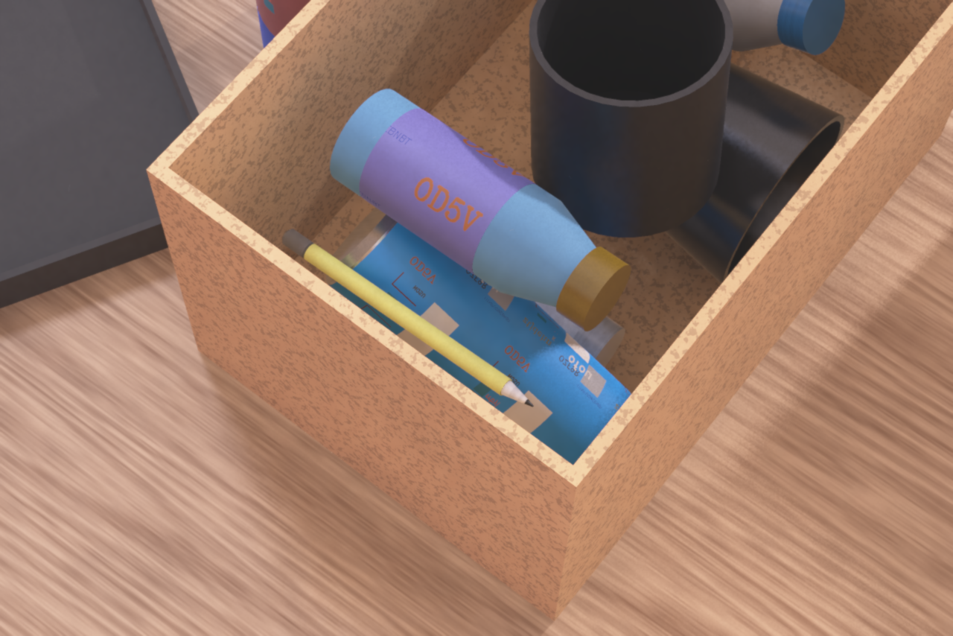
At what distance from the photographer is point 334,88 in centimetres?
85.1

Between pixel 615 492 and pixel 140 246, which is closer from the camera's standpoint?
pixel 615 492

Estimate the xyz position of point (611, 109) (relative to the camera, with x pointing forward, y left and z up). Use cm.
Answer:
(77.1, -5.1, 7.8)

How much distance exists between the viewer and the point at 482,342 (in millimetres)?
826

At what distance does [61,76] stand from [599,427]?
0.321m

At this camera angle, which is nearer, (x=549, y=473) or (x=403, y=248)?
(x=549, y=473)

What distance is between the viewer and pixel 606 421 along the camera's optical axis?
840mm

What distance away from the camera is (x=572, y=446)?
32.98 inches

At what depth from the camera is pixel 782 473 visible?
2.941 feet

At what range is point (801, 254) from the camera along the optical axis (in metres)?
0.824

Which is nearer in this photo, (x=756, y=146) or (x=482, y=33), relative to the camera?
(x=756, y=146)

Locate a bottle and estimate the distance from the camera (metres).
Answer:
(475,209), 0.775 metres

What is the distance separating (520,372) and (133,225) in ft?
0.708

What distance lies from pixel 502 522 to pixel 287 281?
0.440 ft

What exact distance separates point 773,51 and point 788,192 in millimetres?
83

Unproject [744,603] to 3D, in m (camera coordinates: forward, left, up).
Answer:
(0.872, -0.114, -0.121)

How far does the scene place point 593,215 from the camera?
32.57 inches

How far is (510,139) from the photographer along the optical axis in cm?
95.9
